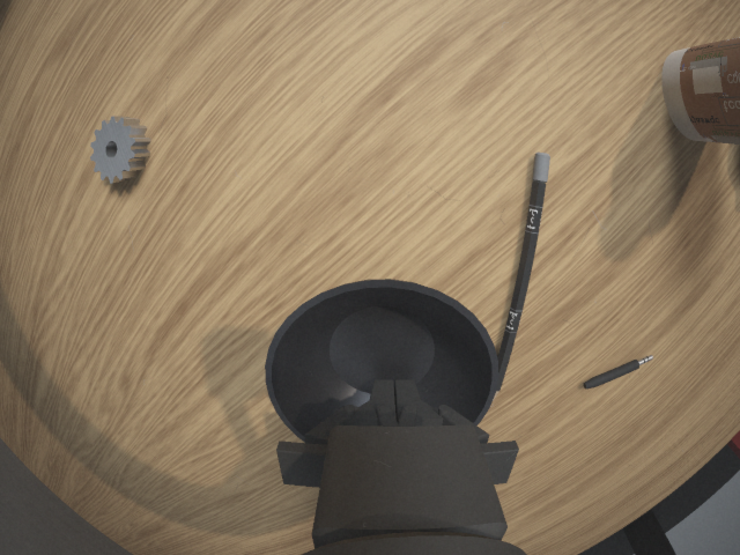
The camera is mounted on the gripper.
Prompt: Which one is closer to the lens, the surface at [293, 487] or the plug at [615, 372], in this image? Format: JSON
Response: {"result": "plug at [615, 372]"}

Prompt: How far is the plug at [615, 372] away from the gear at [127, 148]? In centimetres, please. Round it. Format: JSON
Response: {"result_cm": 30}

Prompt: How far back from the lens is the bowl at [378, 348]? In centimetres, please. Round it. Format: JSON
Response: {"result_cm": 17}

